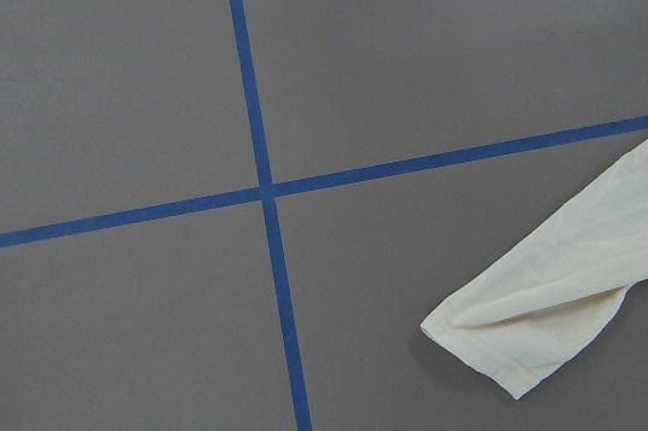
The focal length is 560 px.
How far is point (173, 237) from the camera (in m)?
0.403
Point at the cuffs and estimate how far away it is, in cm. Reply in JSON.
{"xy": [502, 360], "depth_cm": 37.8}
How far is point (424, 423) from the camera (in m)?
0.381
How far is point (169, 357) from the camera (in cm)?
38.7
